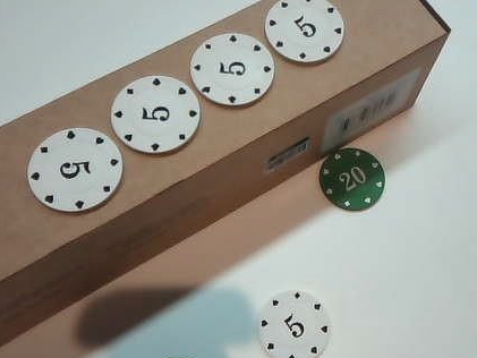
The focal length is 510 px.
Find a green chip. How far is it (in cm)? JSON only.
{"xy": [354, 179], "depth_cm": 30.0}
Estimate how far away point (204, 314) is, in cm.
27.2
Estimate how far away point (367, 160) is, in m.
0.305
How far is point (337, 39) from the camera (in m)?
0.248
